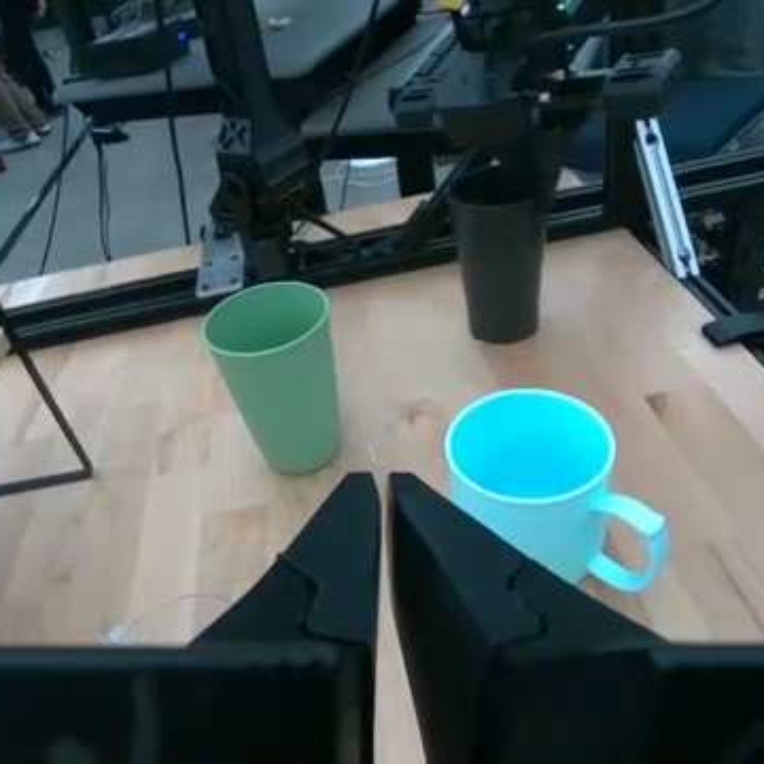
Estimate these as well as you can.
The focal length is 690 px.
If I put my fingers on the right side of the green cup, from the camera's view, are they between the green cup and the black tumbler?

Yes.

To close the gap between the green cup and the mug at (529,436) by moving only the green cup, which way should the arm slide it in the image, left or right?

Right.

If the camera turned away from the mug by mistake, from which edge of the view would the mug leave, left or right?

Right.

